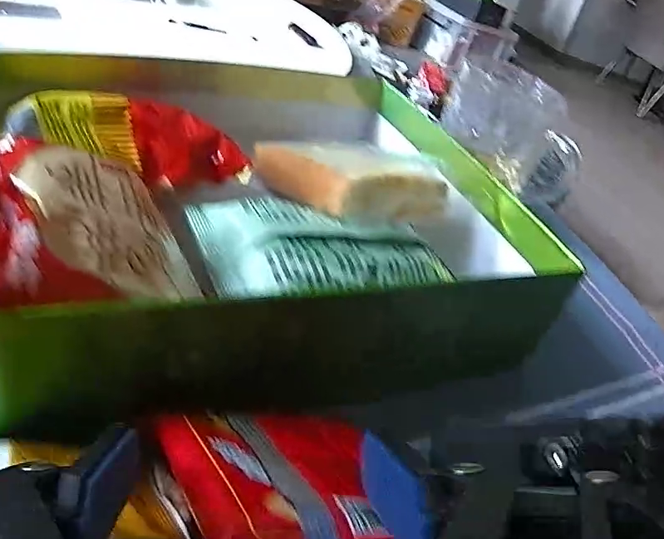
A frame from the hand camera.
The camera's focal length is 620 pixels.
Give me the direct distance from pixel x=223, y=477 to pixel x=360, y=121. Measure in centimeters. 30.9 cm
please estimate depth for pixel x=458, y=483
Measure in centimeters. 10.0 cm
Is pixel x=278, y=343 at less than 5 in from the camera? no
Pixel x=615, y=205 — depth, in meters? 2.342 m
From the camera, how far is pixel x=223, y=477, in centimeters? 16.9 cm
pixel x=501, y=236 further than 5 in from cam yes
